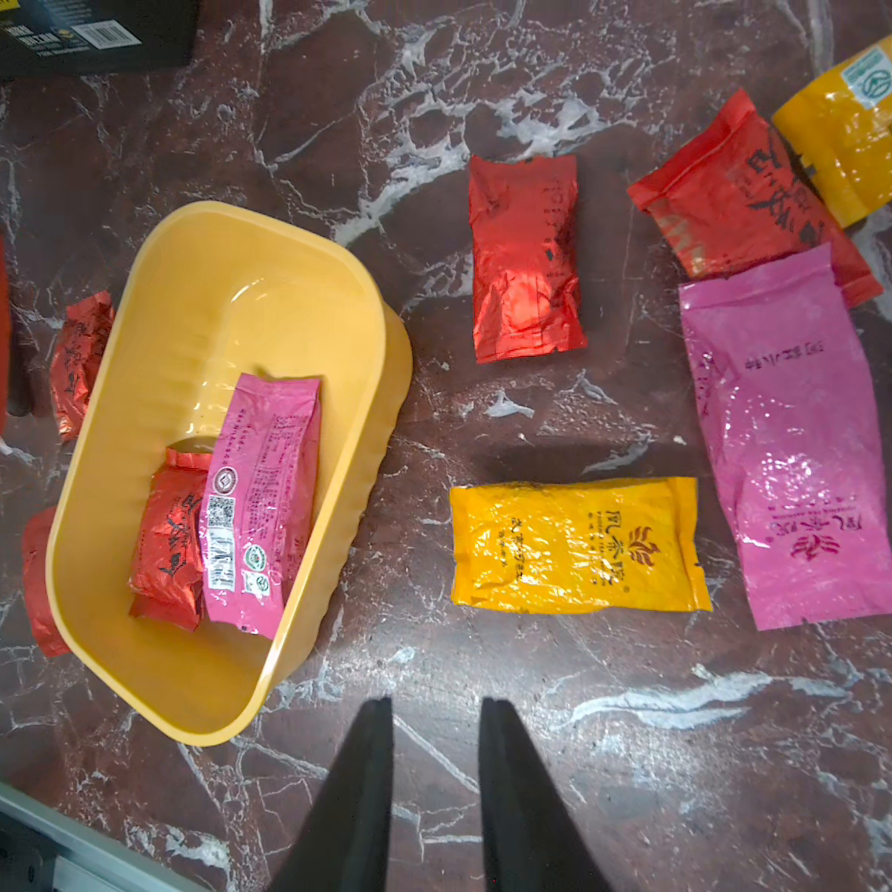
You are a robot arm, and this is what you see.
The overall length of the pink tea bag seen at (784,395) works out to 0.138 m.
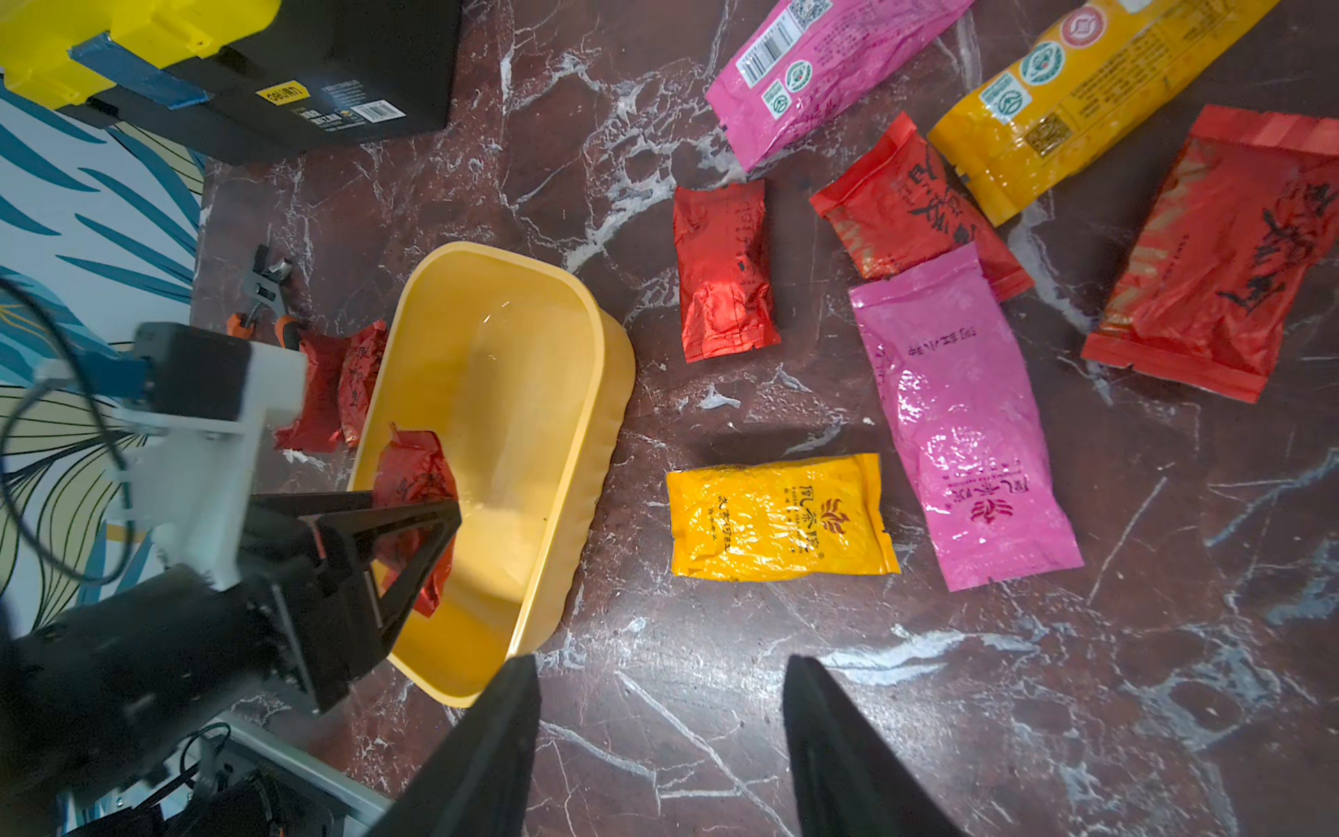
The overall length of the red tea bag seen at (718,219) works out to 0.092 m.
